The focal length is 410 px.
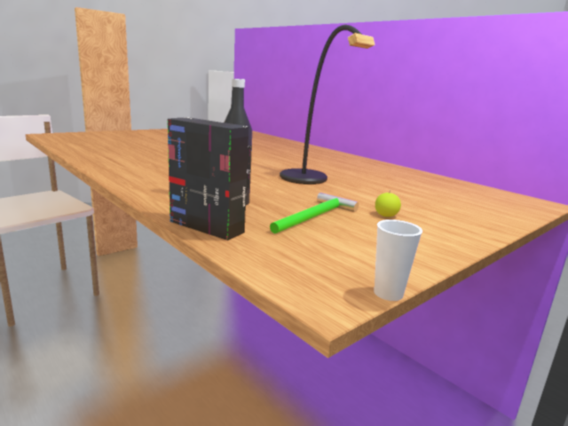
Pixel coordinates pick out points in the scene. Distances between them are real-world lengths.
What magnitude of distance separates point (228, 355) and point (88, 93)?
5.113ft

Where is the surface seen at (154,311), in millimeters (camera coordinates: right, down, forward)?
(-621, 476, 1978)

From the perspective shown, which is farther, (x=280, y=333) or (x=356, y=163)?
(x=280, y=333)

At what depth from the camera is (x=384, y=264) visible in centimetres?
61.8

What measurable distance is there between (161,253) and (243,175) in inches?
76.57

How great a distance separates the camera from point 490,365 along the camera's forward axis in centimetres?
151.2

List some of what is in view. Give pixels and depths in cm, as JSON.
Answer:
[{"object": "box", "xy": [208, 176], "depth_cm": 80.1}, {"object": "hammer", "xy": [314, 211], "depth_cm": 96.3}, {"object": "cup", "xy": [394, 257], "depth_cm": 60.6}]

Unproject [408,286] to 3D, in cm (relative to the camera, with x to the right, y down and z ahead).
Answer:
(20.8, 12.2, 68.5)

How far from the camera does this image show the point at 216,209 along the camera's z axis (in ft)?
2.659

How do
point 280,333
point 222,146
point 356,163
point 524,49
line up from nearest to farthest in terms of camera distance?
point 222,146, point 524,49, point 356,163, point 280,333

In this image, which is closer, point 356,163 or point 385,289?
point 385,289

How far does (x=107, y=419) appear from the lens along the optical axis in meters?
1.367

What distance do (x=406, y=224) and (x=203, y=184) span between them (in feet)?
1.297

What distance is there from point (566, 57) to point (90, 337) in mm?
2003

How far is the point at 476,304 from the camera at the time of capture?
1514 millimetres

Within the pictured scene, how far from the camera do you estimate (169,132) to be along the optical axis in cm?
82.8

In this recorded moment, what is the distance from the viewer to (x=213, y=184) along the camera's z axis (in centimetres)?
79.8

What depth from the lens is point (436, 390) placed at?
1.595m
